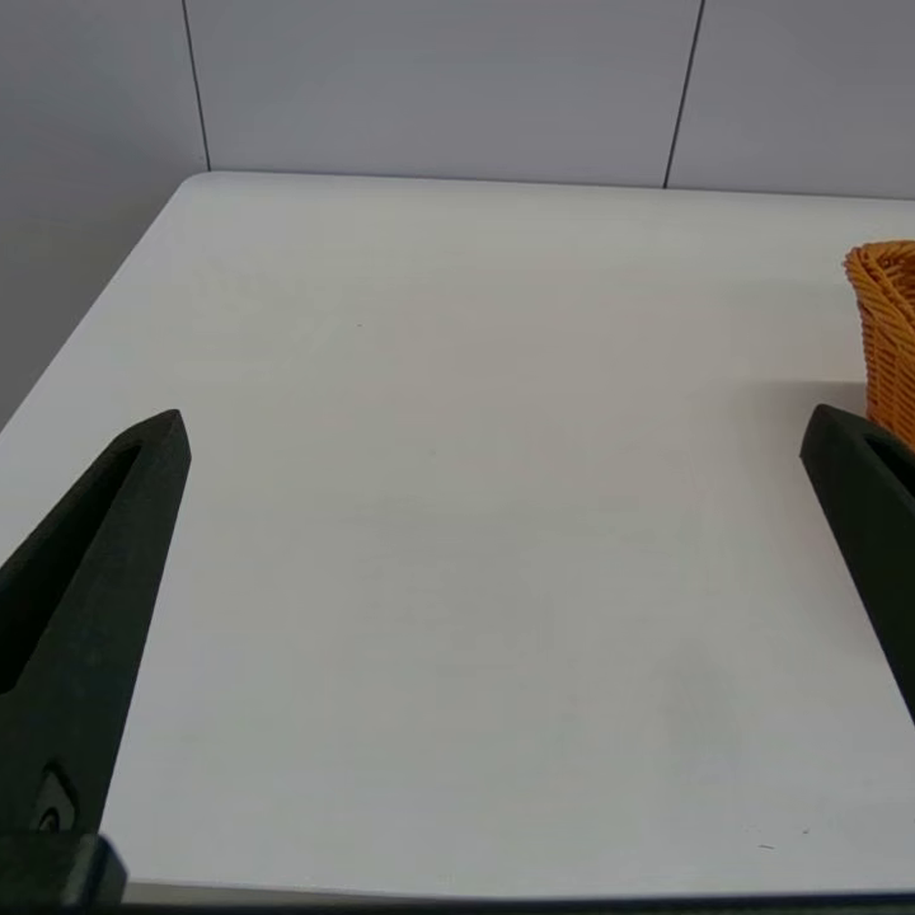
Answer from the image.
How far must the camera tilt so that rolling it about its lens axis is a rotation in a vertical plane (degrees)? 40 degrees
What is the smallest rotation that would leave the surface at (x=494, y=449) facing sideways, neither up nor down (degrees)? 90 degrees
